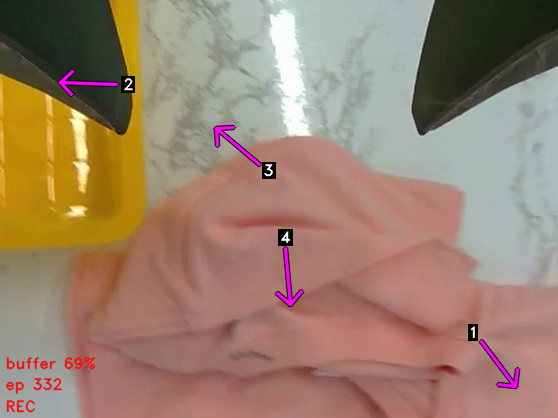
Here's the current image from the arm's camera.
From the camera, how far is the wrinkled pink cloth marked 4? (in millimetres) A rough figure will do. Maybe 285 millimeters.
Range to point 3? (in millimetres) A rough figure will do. Depth: 315 millimeters.
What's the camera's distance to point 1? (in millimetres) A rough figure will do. Depth: 353 millimeters.
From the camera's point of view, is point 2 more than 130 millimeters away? No
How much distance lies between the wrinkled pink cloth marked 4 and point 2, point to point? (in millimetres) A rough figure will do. I'd say 207 millimeters.
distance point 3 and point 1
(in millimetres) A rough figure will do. ~270 millimeters
